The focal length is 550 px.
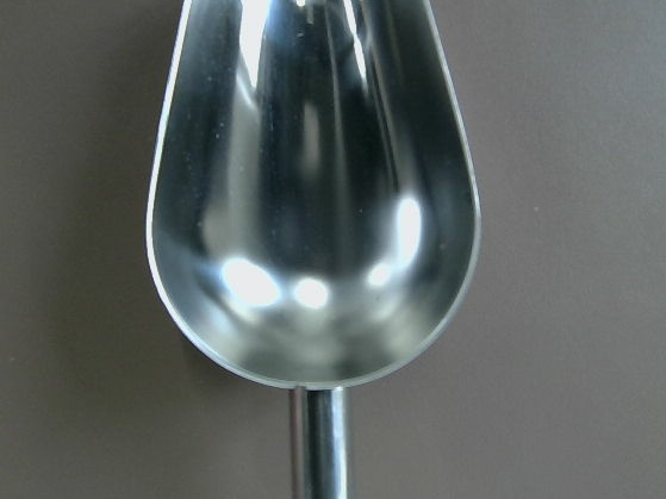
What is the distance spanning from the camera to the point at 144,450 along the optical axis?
212mm

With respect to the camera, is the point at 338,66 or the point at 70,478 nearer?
the point at 338,66

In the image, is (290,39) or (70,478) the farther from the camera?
(70,478)

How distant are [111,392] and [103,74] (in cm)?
11.9

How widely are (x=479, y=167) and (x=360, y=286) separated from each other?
2.42 inches

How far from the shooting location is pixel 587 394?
20.9 cm

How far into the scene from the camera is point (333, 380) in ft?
0.661

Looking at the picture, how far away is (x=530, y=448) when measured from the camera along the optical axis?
0.212 metres

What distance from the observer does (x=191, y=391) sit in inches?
8.25

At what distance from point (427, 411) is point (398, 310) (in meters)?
0.042

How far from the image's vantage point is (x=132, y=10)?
0.196 metres

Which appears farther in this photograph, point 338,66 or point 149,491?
point 149,491

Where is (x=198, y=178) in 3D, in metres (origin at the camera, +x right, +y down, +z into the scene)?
(-0.048, -0.026, 0.196)

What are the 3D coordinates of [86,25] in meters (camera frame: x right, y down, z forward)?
(-0.089, -0.081, 0.196)

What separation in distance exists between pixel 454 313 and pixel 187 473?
11.8 cm

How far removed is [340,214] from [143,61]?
9.1cm

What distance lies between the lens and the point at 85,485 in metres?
0.213

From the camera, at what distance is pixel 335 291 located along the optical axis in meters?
0.199

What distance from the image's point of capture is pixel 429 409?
8.27 inches

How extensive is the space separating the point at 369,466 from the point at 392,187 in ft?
0.348

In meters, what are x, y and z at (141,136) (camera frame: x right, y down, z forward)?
(-0.070, -0.042, 0.200)
